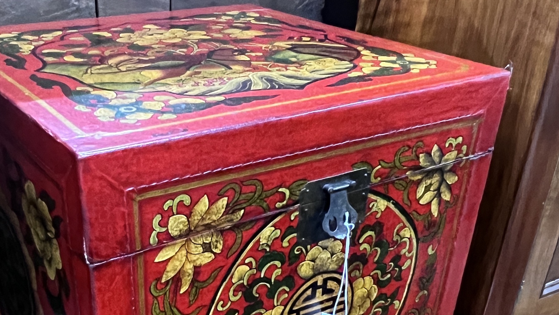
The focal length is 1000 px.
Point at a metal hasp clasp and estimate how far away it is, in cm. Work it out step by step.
Pixel: (332, 206)
Endpoints: (296, 238), (370, 172)
Span in the image = sqrt((370 - 296)^2 + (238 - 172)^2) = 99 px
Physical span ≈ 8.5 cm
Depth = focal length * physical span / span in the image = 1000 * 8.5 / 99 = 85.9 cm
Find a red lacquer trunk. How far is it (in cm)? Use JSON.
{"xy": [208, 254], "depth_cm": 82.4}
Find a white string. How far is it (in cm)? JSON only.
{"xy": [344, 271], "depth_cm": 90.5}
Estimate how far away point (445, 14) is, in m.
1.040
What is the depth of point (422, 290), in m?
0.999
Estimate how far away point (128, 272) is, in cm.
79.1
